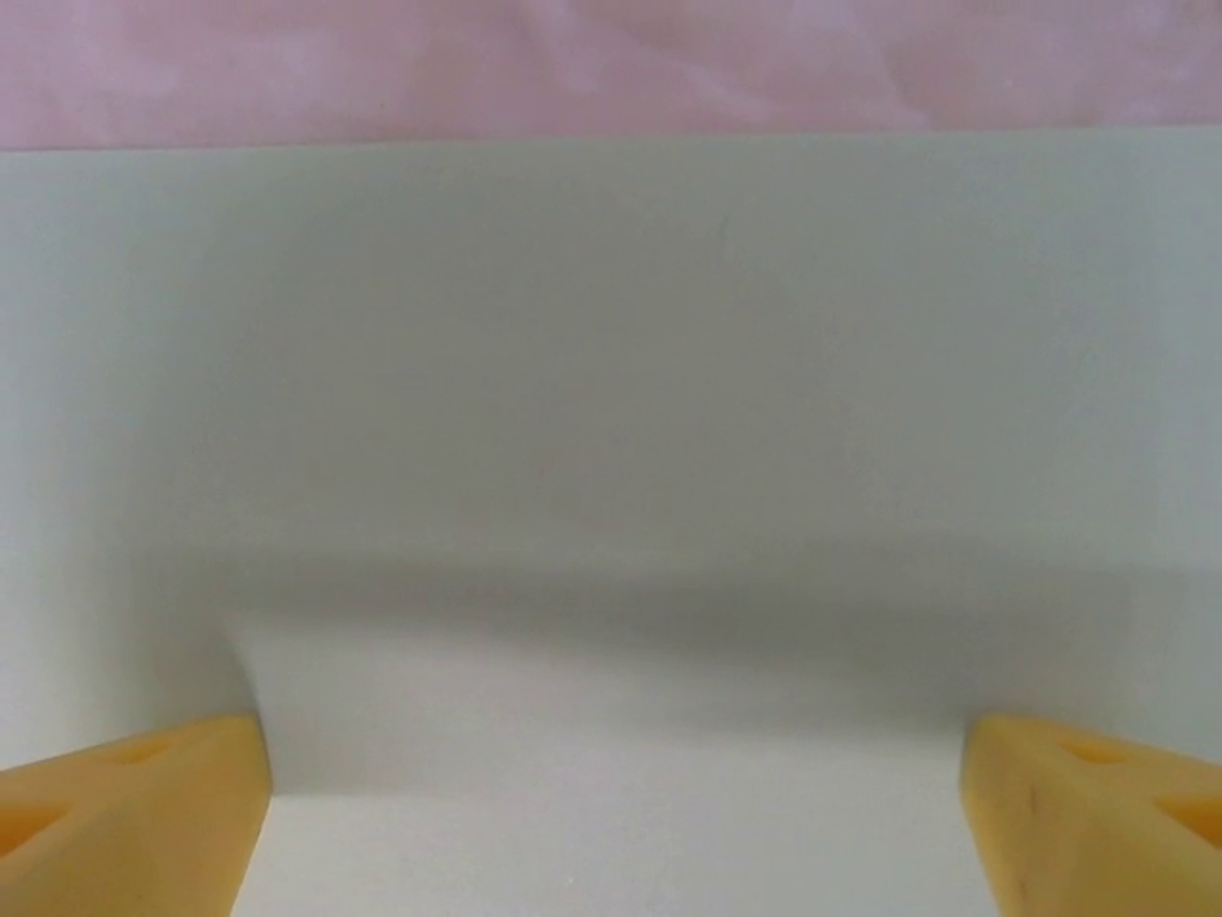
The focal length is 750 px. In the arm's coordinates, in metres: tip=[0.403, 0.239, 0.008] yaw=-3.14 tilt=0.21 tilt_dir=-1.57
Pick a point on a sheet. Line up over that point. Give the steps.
Sheet: at (611, 383)
Spot straight below the gripper: (616, 749)
Gap right in the picture ≈ -0.001 m
Gap up in the picture ≈ 0.046 m
Picture right, in the arm's axes = (cos(yaw), sin(yaw)) = (cos(-3.14), sin(-3.14)) = (-1.000, -0.002)
Picture up, in the arm's axes = (-sin(yaw), cos(yaw)) = (0.002, -1.000)
Move = gap right × picture right + gap up × picture up = -0.001 × (-1.000, -0.002) + 0.046 × (0.002, -1.000) = (0.001, -0.046) m
New position = tip + move = (0.403, 0.239) + (0.001, -0.046) = (0.404, 0.193) m
Distance to move = √(0.001² + (-0.046)²) = 0.046 m
Lined up to begin with (within 0.02 m)? 0.046 ≥ 0.02, so no
